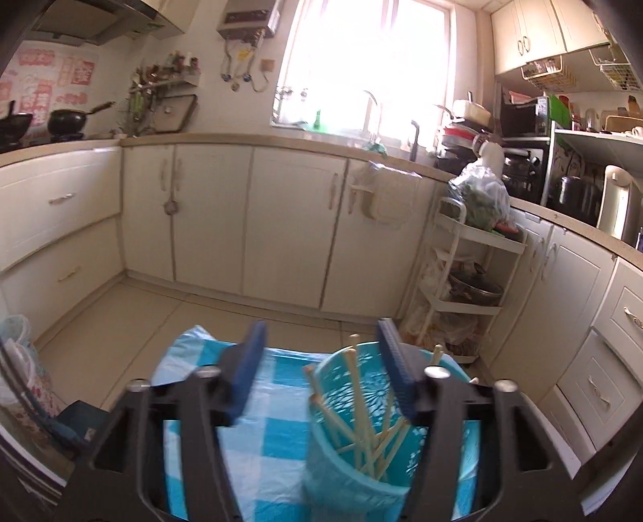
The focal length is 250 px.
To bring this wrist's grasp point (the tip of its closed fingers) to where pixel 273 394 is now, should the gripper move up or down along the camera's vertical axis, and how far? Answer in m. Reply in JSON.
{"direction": "down", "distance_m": 0.140}

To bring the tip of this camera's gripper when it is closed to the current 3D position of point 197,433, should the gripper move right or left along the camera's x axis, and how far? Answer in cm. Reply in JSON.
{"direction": "left", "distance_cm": 3.2}

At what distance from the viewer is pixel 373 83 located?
3.972ft

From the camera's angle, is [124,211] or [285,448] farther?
[124,211]

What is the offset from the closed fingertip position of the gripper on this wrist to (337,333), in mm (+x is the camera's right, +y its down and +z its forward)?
(81, 294, 958)

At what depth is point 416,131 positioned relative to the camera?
1142 mm

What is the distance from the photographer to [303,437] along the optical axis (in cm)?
23.4

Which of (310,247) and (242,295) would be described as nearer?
(310,247)

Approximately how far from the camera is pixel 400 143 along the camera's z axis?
133.4cm

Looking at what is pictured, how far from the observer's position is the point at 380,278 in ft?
3.401

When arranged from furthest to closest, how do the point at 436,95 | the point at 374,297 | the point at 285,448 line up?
the point at 436,95, the point at 374,297, the point at 285,448

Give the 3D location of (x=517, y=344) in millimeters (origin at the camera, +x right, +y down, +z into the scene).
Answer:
(759, 319, 680)

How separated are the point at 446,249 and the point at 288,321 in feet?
2.423

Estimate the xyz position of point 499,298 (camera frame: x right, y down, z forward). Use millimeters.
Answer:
(715, 147, 785)

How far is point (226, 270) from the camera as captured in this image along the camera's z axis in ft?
3.451

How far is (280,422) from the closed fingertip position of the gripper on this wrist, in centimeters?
20.4

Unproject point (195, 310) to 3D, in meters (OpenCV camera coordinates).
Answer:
(-0.574, 0.230, 1.030)

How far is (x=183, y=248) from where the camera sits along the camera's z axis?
1.015m

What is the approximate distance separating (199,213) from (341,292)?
0.706 metres

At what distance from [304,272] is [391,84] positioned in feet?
4.168

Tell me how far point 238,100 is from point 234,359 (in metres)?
1.581

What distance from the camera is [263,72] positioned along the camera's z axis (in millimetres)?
1144

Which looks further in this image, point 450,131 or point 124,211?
point 450,131

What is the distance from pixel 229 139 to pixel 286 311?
801mm

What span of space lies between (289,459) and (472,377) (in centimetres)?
98.7

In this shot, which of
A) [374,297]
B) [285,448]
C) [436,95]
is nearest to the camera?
[285,448]

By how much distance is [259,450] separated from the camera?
20.8cm
